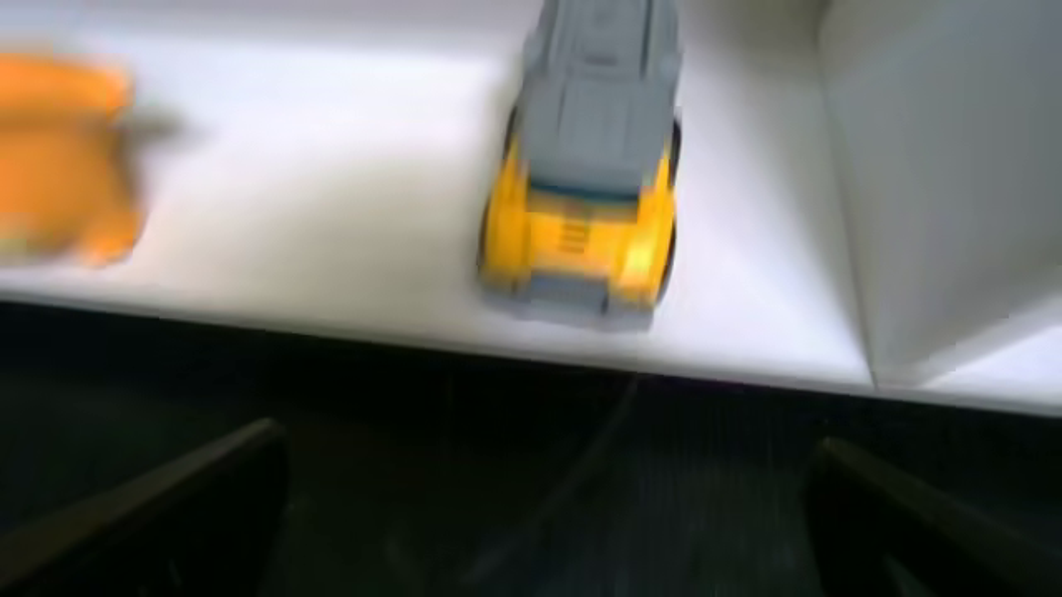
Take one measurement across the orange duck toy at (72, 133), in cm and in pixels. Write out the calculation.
True span ≈ 6.7 cm
Endpoints: (72, 57), (72, 251)
Span in pixels = 251 - 57 = 194 px
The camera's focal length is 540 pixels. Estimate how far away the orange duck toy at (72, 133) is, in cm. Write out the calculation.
Depth = focal length × true span / span in pixels = 540 × 6.7 / 194 = 18.6 cm
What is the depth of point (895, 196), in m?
0.183
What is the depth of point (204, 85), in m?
0.235
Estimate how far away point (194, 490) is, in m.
0.075
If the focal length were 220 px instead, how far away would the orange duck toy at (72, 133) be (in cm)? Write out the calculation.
Depth = focal length × true span / span in pixels = 220 × 6.7 / 194 = 7.6 cm
